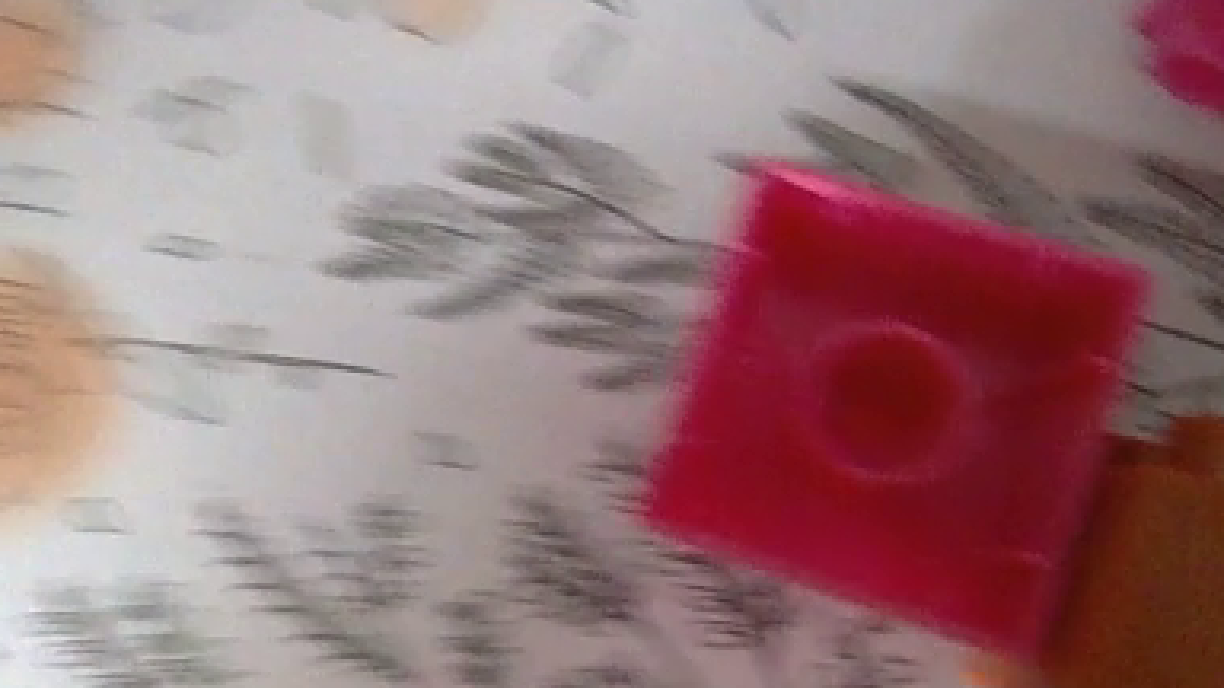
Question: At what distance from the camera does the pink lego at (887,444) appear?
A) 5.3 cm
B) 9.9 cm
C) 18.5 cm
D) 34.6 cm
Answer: B) 9.9 cm

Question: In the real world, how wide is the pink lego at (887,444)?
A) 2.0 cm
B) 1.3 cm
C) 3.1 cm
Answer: C) 3.1 cm

